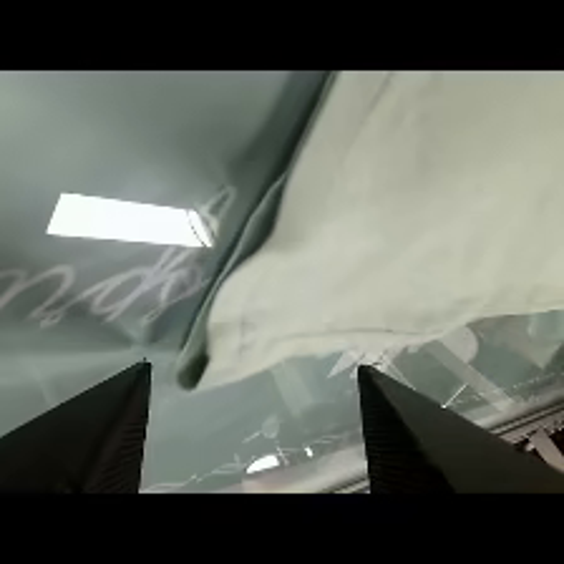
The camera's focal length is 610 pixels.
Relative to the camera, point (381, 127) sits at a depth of 16.6 cm.
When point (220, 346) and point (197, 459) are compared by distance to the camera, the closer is point (220, 346).
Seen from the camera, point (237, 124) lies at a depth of 13.7 cm.
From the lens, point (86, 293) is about 15.0 cm away.
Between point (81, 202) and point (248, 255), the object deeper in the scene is point (248, 255).
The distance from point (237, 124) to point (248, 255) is 4.5 cm.
